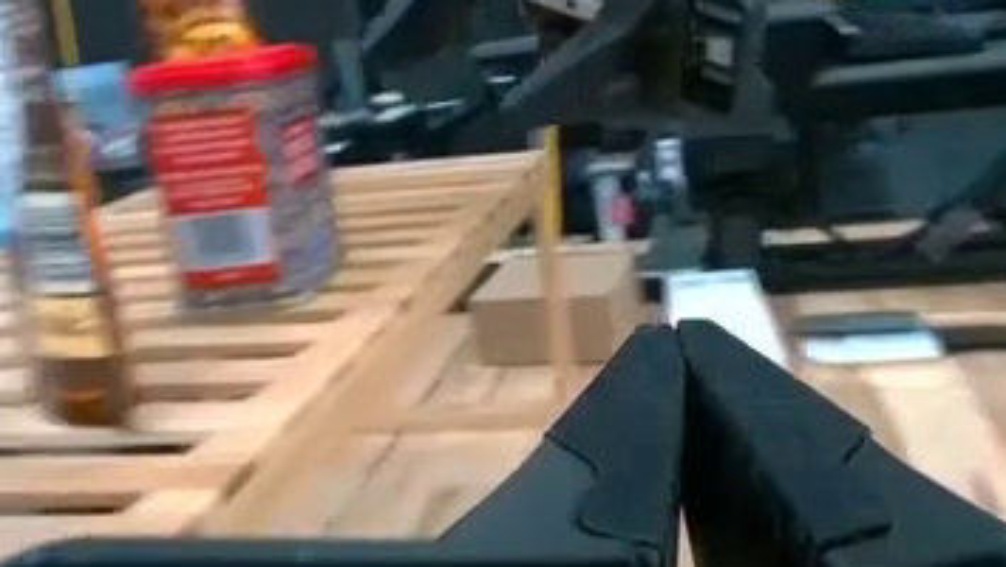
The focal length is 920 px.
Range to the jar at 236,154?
28 cm
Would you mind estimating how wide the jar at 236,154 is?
6 cm
